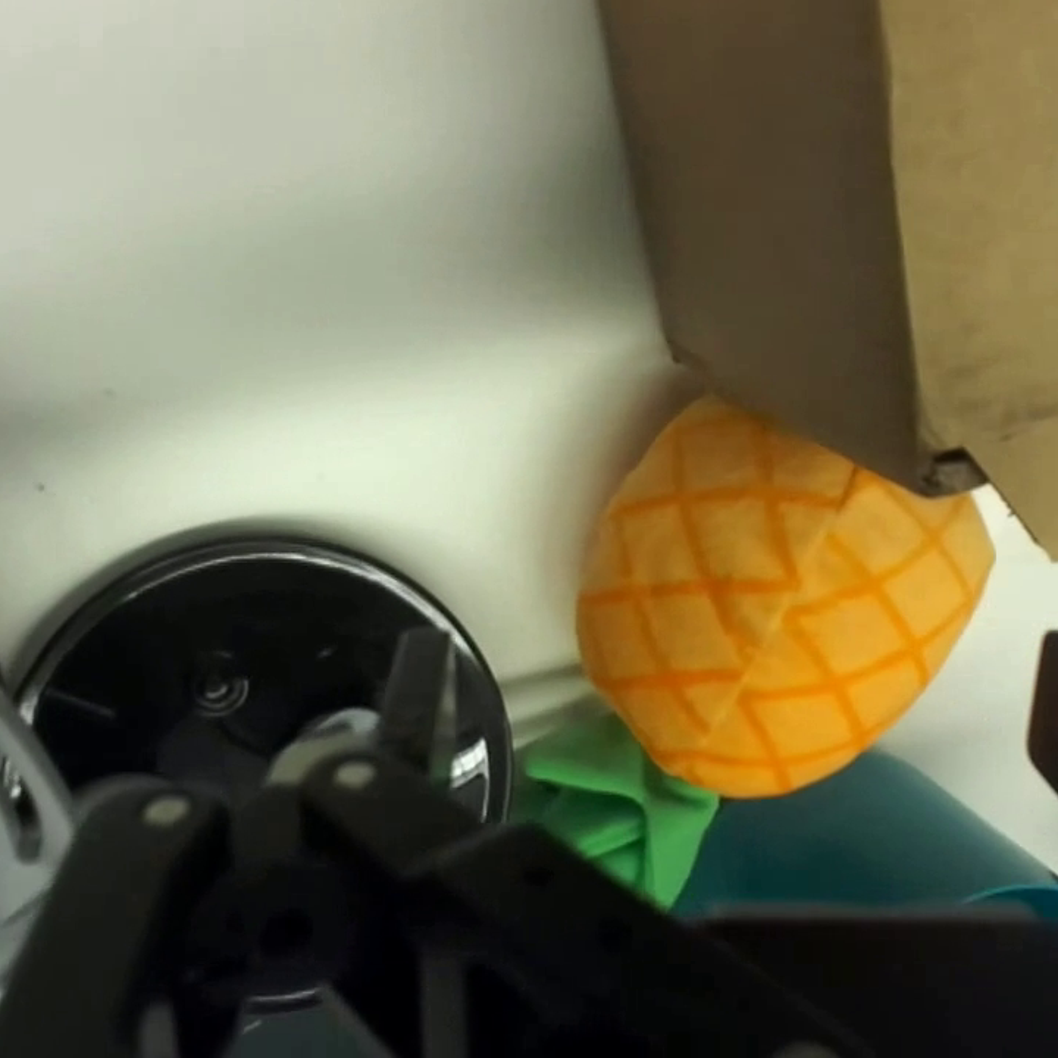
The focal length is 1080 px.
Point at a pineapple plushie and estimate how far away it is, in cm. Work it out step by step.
Position in the image: (783, 588)
Edges: (586, 547), (931, 679)
Apparent span = √((931 − 586)² + (679 − 547)²) = 369 px
Physical span ≈ 8.3 cm
Depth = focal length × physical span ÷ apparent span = 1080 × 8.3 ÷ 369 = 24.3 cm
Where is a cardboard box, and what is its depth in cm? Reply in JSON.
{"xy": [761, 265], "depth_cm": 19.7}
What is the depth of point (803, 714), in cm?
23.3
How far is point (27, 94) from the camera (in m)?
0.205
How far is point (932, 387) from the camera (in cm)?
16.5
